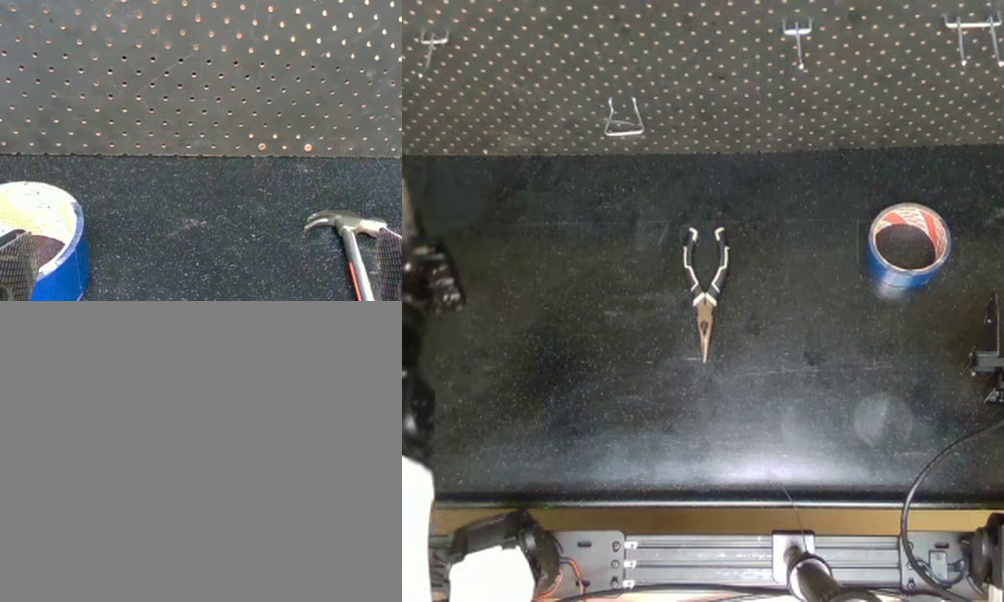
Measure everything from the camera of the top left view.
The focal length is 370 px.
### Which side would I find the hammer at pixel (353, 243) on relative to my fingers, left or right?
Right.

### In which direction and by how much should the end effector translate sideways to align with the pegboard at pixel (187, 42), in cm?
Left 2.2 cm.

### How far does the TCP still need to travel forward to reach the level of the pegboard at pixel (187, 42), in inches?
9.8 in.

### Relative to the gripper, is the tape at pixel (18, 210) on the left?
Yes.

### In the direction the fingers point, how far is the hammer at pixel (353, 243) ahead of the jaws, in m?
0.135 m.

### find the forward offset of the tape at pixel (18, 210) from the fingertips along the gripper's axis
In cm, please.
12.1 cm.

